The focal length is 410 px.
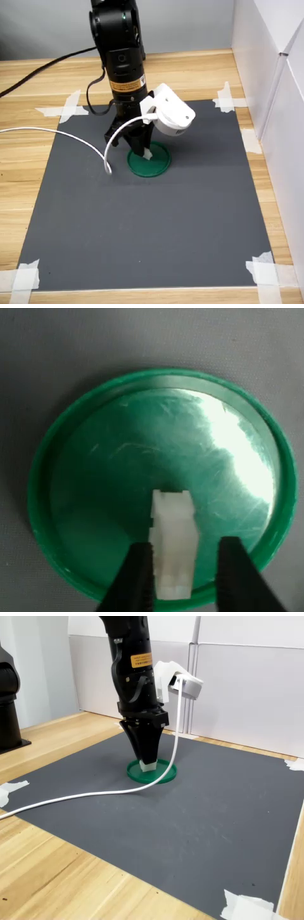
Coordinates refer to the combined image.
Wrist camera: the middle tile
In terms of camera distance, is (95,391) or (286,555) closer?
(95,391)

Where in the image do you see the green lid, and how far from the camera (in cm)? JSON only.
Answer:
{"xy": [91, 466], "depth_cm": 13.3}

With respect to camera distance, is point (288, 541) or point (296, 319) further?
point (288, 541)

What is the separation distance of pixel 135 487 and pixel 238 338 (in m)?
0.057

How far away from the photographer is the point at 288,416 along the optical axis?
0.429 ft

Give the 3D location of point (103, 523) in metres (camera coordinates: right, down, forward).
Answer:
(-0.016, 0.021, 0.140)

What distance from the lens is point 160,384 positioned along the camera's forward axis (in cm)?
12.4

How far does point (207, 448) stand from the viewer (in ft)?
0.431

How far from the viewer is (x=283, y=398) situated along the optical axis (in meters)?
0.129

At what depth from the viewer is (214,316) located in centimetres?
12.0

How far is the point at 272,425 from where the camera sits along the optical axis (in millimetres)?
130

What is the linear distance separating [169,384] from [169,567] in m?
0.053

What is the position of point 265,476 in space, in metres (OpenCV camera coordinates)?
(0.038, 0.005, 0.135)

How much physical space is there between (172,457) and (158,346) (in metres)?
0.035

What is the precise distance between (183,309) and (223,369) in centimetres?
2.1

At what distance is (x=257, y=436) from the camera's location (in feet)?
0.431

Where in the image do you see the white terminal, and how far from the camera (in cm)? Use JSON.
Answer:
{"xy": [172, 544], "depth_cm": 11.2}

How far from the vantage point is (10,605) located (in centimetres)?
15.3
